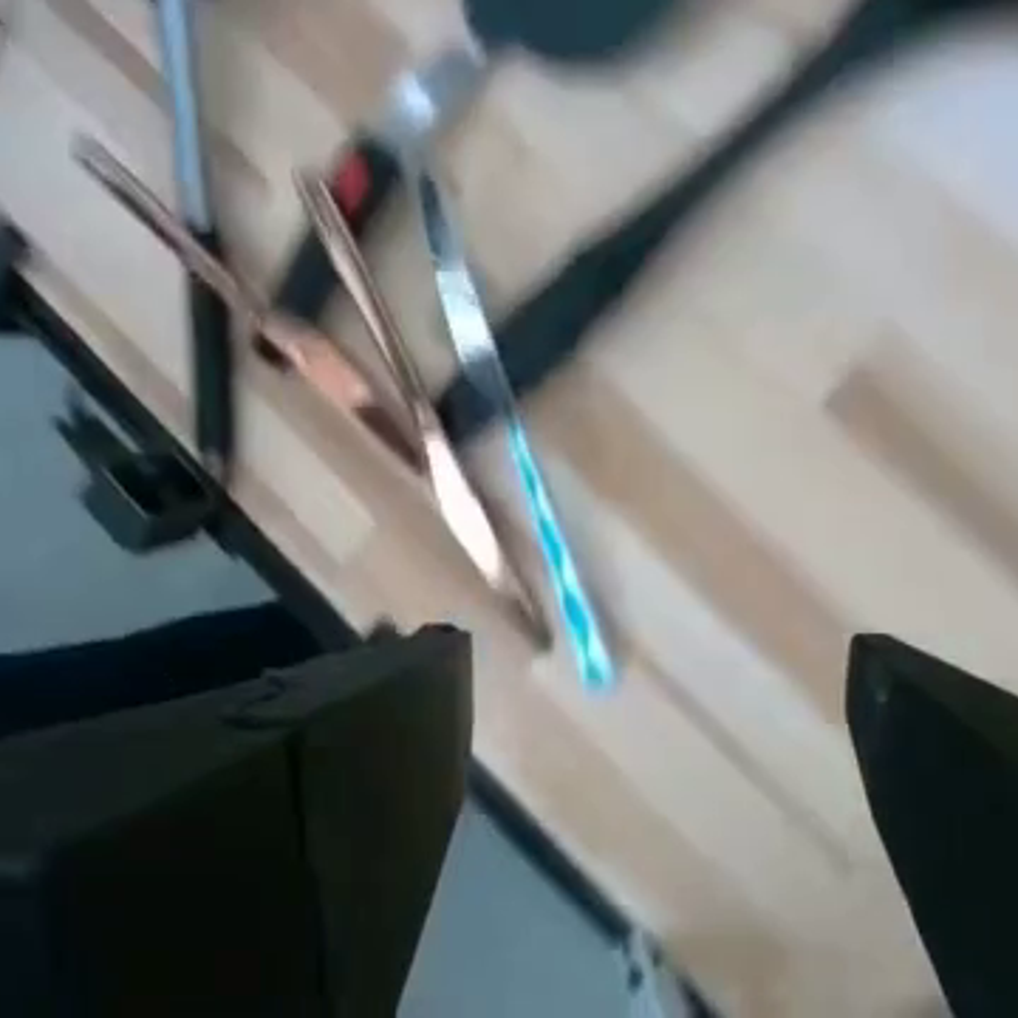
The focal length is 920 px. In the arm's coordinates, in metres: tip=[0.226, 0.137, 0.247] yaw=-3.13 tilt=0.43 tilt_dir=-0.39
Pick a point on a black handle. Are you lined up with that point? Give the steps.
Black handle: pixel (366, 168)
Going straight down, the gripper lands at: (880, 434)
Offset right in the picture ≈ -0.205 m
Offset up in the picture ≈ 0.104 m
Picture right, in the arm's axes = (cos(yaw), sin(yaw)) = (cos(-3.13), sin(-3.13)) = (-1.000, -0.012)
Picture up, in the arm's axes = (-sin(yaw), cos(yaw)) = (0.012, -1.000)
Move = offset right · picture right + offset up · picture up = -0.205 · (-1.000, -0.012) + 0.104 · (0.012, -1.000) = (0.206, -0.102) m
Goal = tip + move = (0.226, 0.137) + (0.206, -0.102) = (0.432, 0.035) m
Length of the move = √(0.206² + (-0.102)²) = 0.230 m
Lined up (within 0.02 m)? 0.230 ≥ 0.02, so no
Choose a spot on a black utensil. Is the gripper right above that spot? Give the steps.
Black utensil: pixel (541, 329)
Going straight down, the gripper lands at: (880, 434)
Offset right in the picture ≈ -0.130 m
Offset up in the picture ≈ 0.040 m
Picture right, in the arm's axes = (cos(yaw), sin(yaw)) = (cos(-3.13), sin(-3.13)) = (-1.000, -0.012)
Picture up, in the arm's axes = (-sin(yaw), cos(yaw)) = (0.012, -1.000)
Move = offset right · picture right + offset up · picture up = -0.130 · (-1.000, -0.012) + 0.040 · (0.012, -1.000) = (0.130, -0.038) m
Goal = tip + move = (0.226, 0.137) + (0.130, -0.038) = (0.356, 0.099) m
Length of the move = √(0.130² + (-0.038)²) = 0.135 m
Lined up (within 0.02 m)? 0.135 ≥ 0.02, so no
